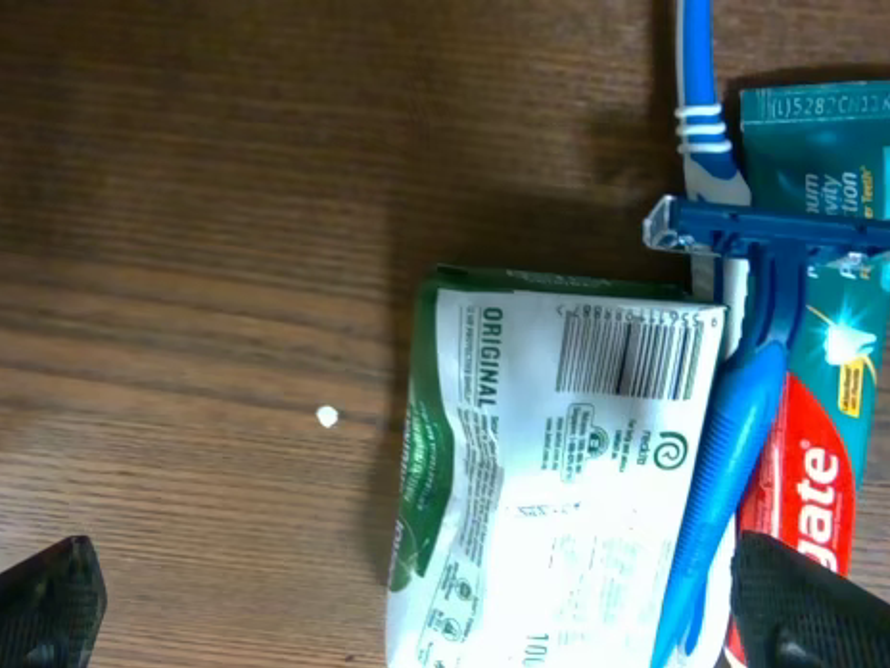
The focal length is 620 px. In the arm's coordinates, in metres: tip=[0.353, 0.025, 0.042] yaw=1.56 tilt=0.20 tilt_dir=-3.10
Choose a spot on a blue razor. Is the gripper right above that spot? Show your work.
Blue razor: at (787, 242)
Where the gripper would land: (403, 468)
Offset right in the picture ≈ 0.068 m
Offset up in the picture ≈ 0.049 m
Picture right, in the arm's axes = (cos(yaw), sin(yaw)) = (cos(1.56), sin(1.56)) = (0.011, 1.000)
Picture up, in the arm's axes = (-sin(yaw), cos(yaw)) = (-1.000, 0.011)
Move = offset right × picture right + offset up × picture up = 0.068 × (0.011, 1.000) + 0.049 × (-1.000, 0.011) = (-0.048, 0.069) m
Target = tip + move = (0.353, 0.025) + (-0.048, 0.069) = (0.305, 0.094) m
Distance to move = √((-0.048)² + 0.069²) = 0.084 m
Lined up (within 0.02 m)? 0.084 ≥ 0.02, so no
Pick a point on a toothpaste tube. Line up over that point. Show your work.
Toothpaste tube: at (835, 135)
Where the gripper would land: (403, 468)
Offset right in the picture ≈ 0.083 m
Offset up in the picture ≈ 0.069 m
Picture right, in the arm's axes = (cos(yaw), sin(yaw)) = (cos(1.56), sin(1.56)) = (0.011, 1.000)
Picture up, in the arm's axes = (-sin(yaw), cos(yaw)) = (-1.000, 0.011)
Move = offset right × picture right + offset up × picture up = 0.083 × (0.011, 1.000) + 0.069 × (-1.000, 0.011) = (-0.068, 0.084) m
Target = tip + move = (0.353, 0.025) + (-0.068, 0.084) = (0.285, 0.109) m
Distance to move = √((-0.068)² + 0.084²) = 0.108 m
Lined up to begin with (within 0.02 m)? 0.108 ≥ 0.02, so no
